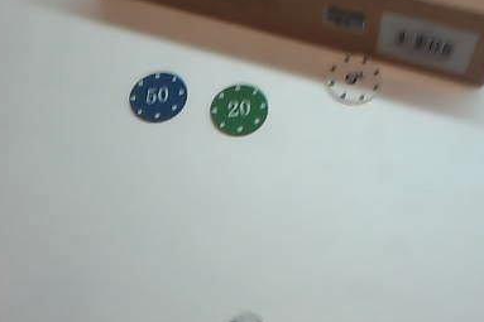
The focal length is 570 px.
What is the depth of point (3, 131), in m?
0.378
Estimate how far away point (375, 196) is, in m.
0.346
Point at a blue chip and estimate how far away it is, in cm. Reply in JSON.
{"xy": [158, 97], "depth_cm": 38.6}
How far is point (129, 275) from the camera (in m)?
0.326
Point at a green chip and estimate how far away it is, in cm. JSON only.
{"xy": [239, 109], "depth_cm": 37.9}
